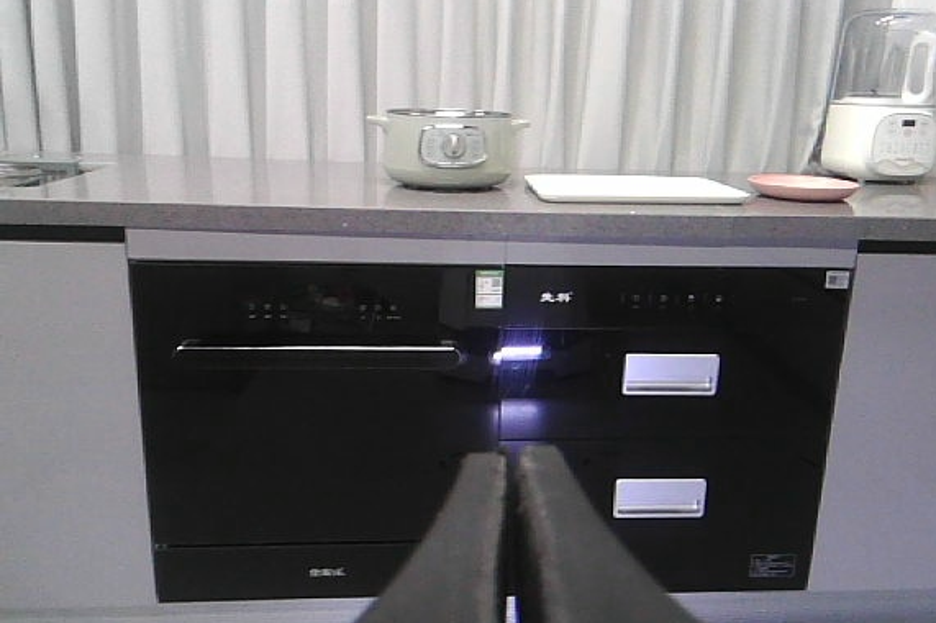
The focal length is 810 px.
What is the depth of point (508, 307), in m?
1.32
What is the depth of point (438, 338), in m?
1.33
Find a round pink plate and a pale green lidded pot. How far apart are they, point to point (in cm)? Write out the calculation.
Round pink plate: at (804, 186), depth ≈ 144.1 cm
Pale green lidded pot: at (448, 148), depth ≈ 139.0 cm
Difference across the image ≈ 63.0 cm
Depth difference = 144.1 - 139.0 = 5.1 cm
Total distance = sqrt(difference across the image^2 + depth difference^2) = sqrt(63.0^2 + 5.1^2) = 63.2 cm
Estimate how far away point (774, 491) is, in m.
1.46
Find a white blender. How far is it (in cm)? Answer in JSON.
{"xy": [884, 95], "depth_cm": 177.0}
